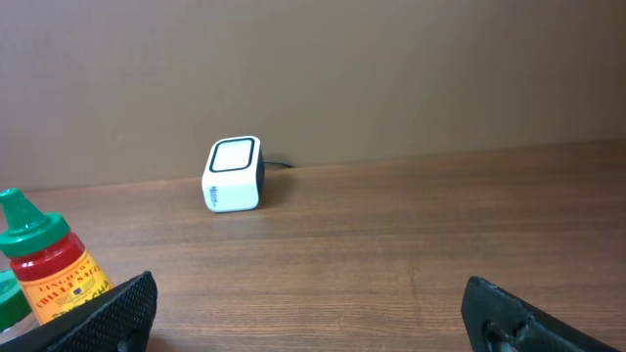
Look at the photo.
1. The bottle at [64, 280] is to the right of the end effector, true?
No.
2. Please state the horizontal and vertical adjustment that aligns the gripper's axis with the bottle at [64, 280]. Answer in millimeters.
left by 185, down by 98
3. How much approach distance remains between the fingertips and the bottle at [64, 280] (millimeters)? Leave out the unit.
108
